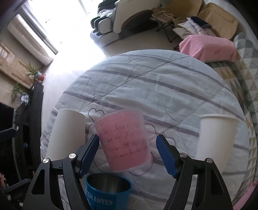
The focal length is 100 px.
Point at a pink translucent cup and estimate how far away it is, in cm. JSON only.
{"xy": [125, 140], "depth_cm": 10.5}
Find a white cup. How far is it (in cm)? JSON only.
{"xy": [67, 130], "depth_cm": 11.9}
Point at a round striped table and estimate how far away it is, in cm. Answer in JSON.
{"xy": [161, 84], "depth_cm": 16.7}
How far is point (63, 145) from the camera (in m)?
0.107
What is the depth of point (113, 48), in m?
1.224
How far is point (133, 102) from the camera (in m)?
0.166
